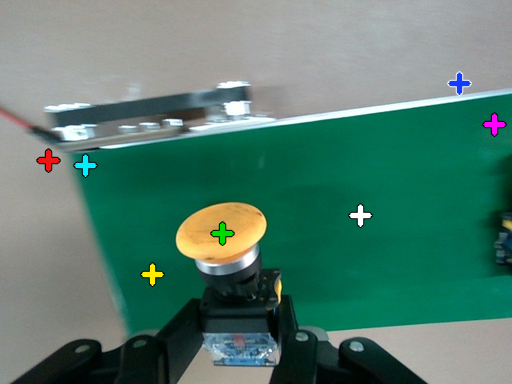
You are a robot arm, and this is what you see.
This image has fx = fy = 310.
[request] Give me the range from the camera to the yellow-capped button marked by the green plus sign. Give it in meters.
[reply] Roughly 0.127 meters
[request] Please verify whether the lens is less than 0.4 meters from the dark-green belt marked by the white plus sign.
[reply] Yes
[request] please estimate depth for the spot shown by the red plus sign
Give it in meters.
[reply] Roughly 0.266 meters
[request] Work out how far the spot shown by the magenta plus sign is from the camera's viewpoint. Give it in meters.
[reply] Roughly 0.172 meters
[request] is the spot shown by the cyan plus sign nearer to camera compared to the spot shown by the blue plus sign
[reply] Yes
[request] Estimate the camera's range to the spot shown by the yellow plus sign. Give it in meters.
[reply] Roughly 0.216 meters
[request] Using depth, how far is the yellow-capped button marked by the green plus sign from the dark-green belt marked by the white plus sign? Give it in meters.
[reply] Roughly 0.102 meters
